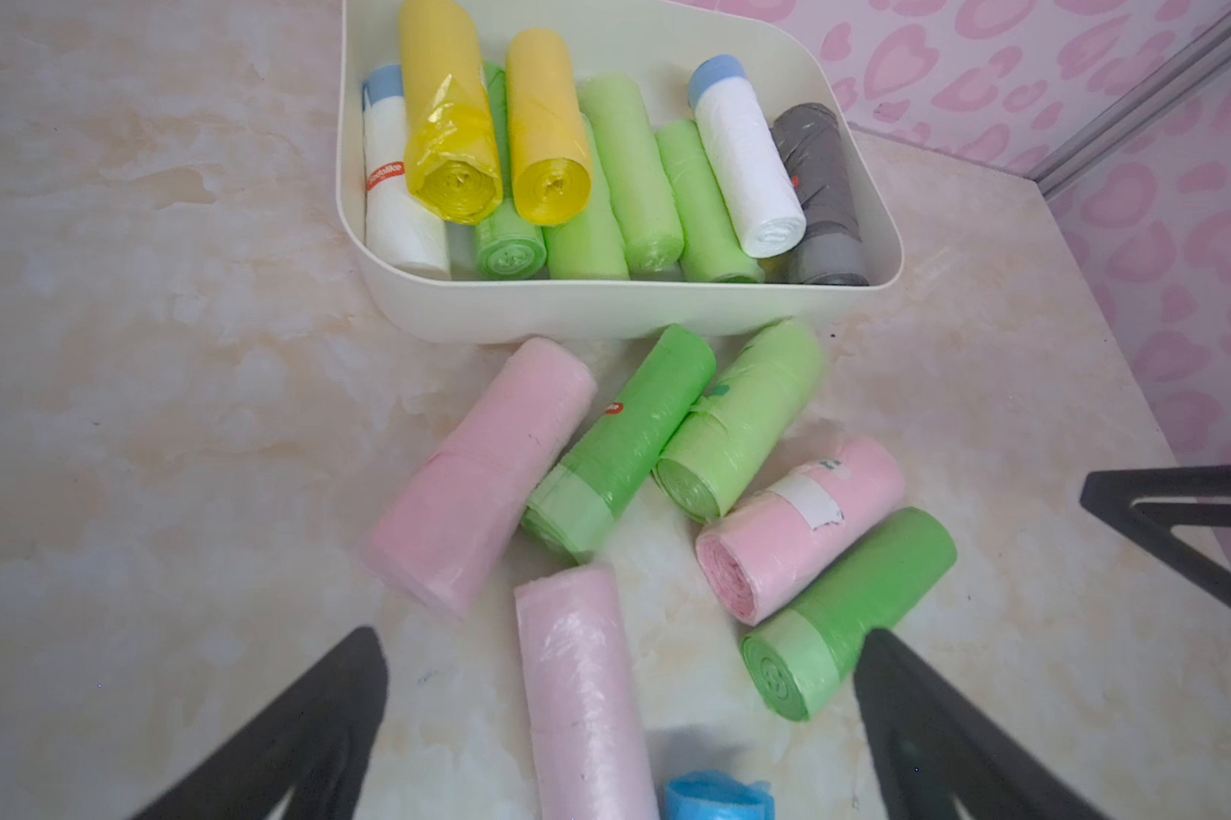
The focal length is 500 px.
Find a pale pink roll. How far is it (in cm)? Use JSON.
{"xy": [586, 700], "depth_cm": 21.1}
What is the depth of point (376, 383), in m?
0.283
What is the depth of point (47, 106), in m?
0.291
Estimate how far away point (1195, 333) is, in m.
0.522
